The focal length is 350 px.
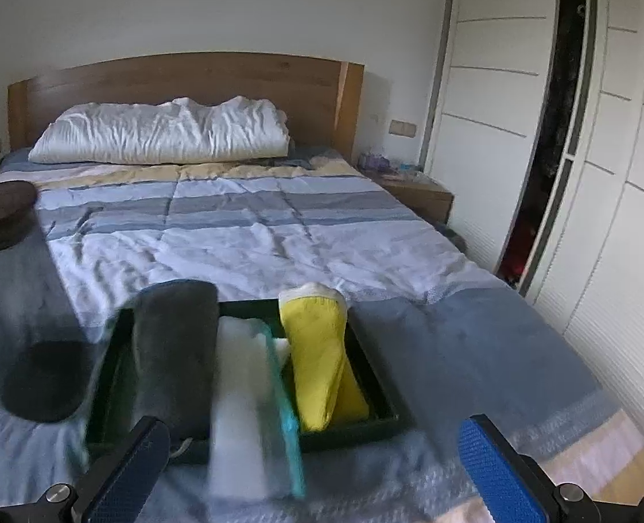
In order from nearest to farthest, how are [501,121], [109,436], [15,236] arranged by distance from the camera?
[15,236]
[109,436]
[501,121]

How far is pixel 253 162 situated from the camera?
1303mm

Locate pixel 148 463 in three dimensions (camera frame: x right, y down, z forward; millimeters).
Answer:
(-51, 57, 83)

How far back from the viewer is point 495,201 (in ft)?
4.86

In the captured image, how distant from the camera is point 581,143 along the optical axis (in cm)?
103.4

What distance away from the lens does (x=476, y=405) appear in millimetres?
369

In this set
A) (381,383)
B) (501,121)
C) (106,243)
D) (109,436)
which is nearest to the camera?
(109,436)

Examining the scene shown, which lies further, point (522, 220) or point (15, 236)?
point (522, 220)

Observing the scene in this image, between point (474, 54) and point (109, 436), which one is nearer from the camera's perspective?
point (109, 436)

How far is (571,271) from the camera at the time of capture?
3.646 feet

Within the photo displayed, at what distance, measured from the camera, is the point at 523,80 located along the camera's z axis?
122.6 centimetres

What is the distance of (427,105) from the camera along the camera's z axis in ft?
6.16

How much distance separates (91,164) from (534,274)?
1.83 metres

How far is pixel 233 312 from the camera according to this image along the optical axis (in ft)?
1.51

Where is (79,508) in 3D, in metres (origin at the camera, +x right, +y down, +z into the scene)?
(-0.055, 0.052, 0.052)

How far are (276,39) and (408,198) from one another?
1.03 metres

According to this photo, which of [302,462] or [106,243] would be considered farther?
[106,243]

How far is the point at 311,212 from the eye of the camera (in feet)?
2.94

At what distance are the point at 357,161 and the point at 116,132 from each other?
1.23 metres

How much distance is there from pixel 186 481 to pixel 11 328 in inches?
8.41

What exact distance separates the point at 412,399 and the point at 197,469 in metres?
0.24

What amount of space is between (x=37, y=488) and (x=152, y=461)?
0.27 meters

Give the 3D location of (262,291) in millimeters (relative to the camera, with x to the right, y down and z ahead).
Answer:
(-88, 45, 529)
